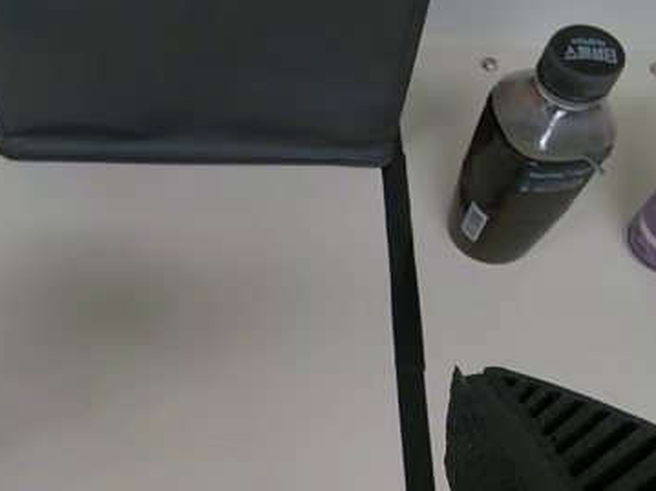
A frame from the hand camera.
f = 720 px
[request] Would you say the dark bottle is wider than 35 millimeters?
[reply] Yes
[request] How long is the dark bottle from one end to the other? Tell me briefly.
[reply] Probably 164 millimeters.
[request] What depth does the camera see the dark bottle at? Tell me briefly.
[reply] Somewhere near 393 millimeters.
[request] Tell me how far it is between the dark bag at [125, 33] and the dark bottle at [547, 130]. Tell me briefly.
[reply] Best guess: 259 millimeters.
